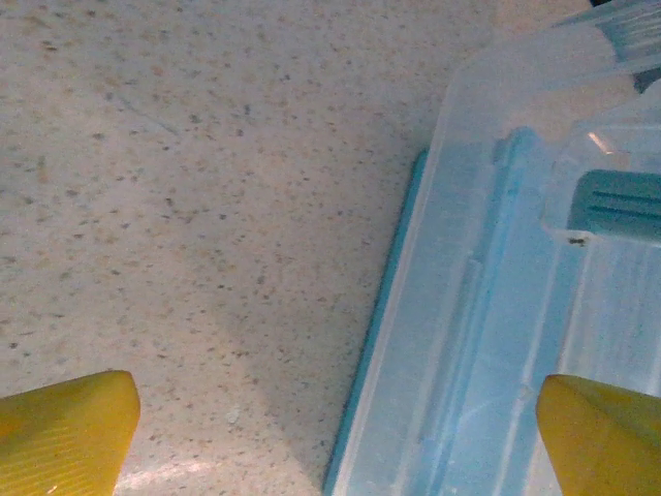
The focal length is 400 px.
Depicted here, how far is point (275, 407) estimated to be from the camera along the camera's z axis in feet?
0.73

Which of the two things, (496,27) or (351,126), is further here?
(496,27)

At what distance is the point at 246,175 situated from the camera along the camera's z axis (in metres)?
0.19

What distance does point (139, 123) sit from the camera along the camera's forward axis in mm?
160

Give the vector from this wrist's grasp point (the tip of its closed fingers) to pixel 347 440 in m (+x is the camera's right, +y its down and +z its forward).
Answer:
(0.010, 0.087, 0.159)

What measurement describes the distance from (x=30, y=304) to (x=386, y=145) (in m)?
0.20

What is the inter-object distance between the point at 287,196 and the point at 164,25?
0.09m

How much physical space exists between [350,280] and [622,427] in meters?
0.18

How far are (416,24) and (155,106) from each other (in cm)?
18.4

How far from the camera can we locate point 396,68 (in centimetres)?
25.3

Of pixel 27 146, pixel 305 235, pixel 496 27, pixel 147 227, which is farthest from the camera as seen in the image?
pixel 496 27

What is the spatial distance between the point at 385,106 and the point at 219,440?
21.2cm

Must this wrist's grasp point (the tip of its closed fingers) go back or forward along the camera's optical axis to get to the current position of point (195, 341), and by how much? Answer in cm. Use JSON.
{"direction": "forward", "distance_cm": 9.4}

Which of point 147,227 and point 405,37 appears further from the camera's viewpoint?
point 405,37

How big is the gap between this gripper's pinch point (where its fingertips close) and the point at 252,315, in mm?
119

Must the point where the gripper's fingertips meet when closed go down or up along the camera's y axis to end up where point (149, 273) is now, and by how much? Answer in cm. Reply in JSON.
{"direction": "up", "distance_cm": 2.3}

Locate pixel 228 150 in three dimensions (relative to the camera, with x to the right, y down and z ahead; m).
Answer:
(-0.047, -0.045, 0.186)

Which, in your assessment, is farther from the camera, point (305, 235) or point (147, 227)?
point (305, 235)

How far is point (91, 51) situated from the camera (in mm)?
146

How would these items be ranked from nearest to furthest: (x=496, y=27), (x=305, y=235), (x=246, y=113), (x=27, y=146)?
1. (x=27, y=146)
2. (x=246, y=113)
3. (x=305, y=235)
4. (x=496, y=27)

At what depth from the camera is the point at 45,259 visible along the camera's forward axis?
0.14 m

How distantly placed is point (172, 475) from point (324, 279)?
12.3 cm

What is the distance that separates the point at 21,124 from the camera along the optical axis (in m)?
0.14

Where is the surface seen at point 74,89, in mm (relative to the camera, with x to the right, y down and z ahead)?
(-93, -57, 144)

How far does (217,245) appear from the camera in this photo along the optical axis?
0.19 m

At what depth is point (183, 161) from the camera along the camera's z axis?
173 millimetres

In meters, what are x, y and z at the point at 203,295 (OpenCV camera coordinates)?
(-0.059, 0.022, 0.186)
